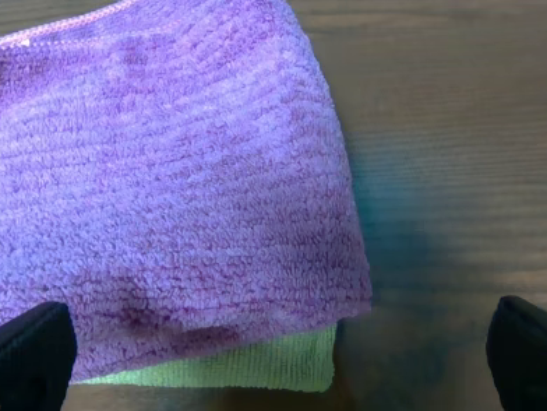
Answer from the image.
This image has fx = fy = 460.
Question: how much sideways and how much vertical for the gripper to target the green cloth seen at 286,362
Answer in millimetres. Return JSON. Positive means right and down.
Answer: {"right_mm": 6, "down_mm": 60}

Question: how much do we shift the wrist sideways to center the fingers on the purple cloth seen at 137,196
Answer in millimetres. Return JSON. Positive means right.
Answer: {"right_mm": -48}

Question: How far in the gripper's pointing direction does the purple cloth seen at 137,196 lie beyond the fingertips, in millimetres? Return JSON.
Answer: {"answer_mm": 69}

